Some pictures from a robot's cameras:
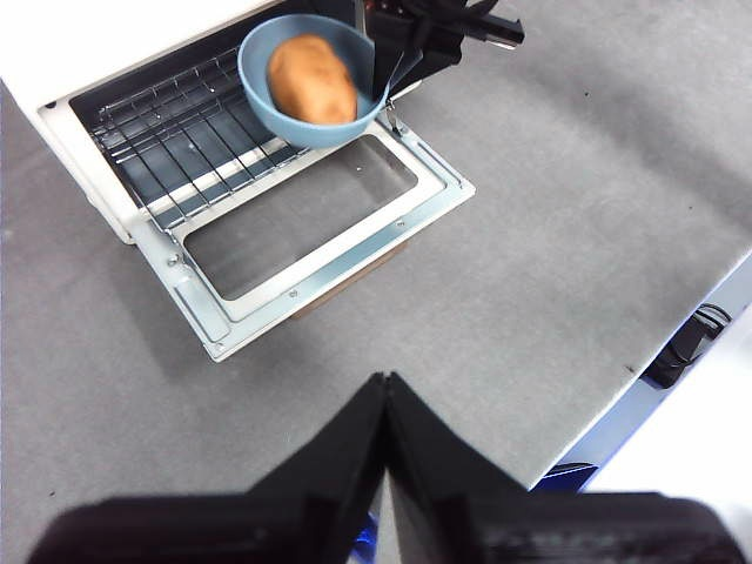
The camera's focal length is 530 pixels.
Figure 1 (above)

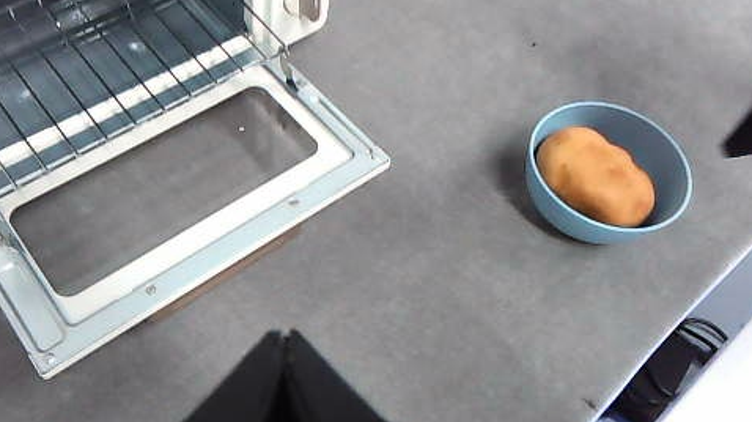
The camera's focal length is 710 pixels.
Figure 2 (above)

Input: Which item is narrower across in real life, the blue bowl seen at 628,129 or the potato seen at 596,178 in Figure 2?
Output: the potato
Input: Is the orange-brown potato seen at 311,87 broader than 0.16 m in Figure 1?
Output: nope
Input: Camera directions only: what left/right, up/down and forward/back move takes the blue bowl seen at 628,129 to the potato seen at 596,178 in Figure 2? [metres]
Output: left 0.041 m, down 0.041 m, back 0.037 m
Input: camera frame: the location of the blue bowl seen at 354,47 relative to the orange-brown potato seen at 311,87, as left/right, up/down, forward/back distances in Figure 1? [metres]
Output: right 0.033 m, up 0.050 m, forward 0.037 m
